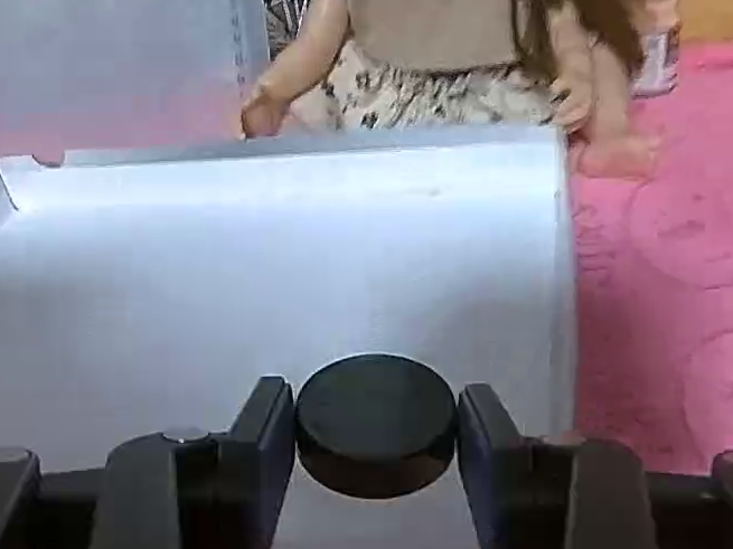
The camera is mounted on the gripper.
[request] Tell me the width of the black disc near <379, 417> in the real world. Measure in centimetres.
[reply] Approximately 2.4 centimetres
